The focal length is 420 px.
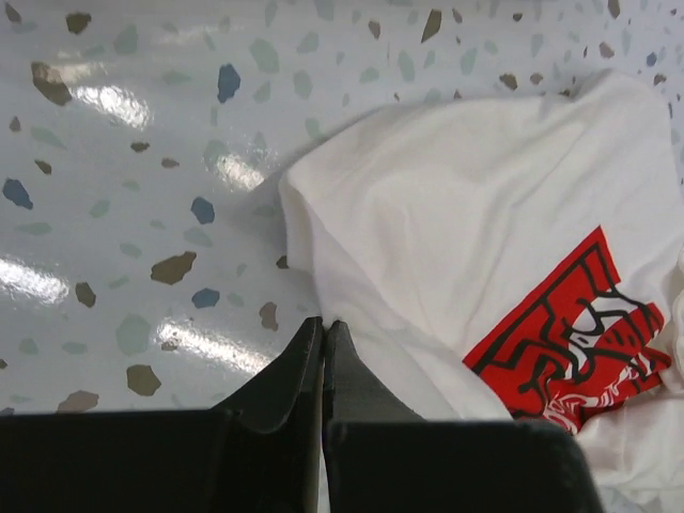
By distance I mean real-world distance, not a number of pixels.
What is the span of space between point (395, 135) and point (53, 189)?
0.638 feet

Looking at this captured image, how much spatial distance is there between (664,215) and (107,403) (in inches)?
19.85

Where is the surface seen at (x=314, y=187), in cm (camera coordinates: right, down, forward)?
(-2.0, -4.3, 24.8)

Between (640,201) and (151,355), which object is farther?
(640,201)

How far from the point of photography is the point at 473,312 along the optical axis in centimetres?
32.6

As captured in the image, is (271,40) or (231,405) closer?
(231,405)

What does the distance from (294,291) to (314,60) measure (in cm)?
14.3

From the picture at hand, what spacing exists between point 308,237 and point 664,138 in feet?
1.211

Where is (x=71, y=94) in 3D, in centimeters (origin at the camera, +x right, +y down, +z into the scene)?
(-13.8, -8.2, 20.4)

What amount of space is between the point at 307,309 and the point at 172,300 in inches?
3.22

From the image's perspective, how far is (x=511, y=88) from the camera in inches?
12.58

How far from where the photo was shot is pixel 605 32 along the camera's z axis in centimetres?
35.6

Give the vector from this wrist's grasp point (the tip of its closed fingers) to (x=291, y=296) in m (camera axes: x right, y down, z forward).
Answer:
(-0.029, -0.001, 0.118)

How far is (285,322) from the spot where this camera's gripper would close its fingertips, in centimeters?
12.4

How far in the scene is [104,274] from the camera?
0.220m

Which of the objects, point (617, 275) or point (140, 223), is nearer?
point (140, 223)

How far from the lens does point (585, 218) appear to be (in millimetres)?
363

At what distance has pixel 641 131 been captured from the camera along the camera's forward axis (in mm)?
374

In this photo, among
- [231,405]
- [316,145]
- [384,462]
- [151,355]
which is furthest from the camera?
[316,145]

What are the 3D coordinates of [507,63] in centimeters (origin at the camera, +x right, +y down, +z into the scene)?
(12.1, -15.0, 31.5)

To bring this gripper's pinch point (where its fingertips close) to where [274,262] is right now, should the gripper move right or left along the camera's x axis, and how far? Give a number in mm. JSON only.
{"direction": "left", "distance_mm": 38}

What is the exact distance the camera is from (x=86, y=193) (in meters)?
0.212

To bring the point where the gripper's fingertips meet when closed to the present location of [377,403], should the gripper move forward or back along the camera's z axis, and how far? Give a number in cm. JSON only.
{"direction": "back", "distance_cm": 7.1}

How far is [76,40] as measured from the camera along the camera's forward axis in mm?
202

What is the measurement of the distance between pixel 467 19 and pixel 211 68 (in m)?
0.186

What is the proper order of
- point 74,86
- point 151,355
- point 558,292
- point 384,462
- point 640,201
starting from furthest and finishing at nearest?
point 640,201 > point 558,292 > point 151,355 > point 74,86 > point 384,462

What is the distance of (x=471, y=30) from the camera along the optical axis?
29.8 cm
